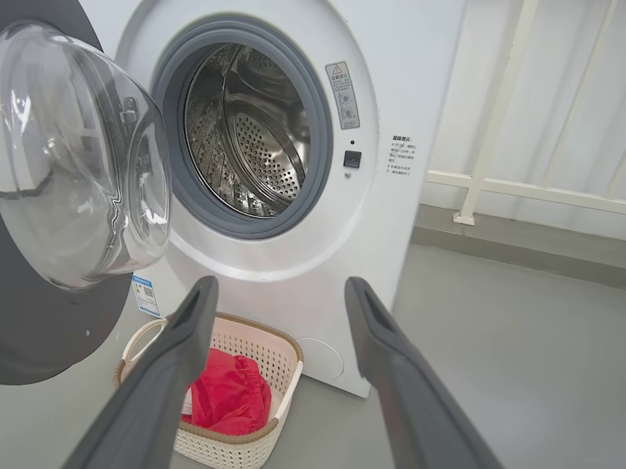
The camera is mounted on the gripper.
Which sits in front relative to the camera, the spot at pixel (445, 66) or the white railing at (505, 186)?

spot at pixel (445, 66)

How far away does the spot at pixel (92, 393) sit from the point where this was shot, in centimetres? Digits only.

59.0

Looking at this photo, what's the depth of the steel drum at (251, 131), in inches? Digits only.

36.1

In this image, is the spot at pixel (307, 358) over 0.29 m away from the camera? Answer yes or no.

Yes.

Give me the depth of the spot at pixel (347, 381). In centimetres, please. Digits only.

62.3

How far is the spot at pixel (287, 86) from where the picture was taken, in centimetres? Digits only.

80.6

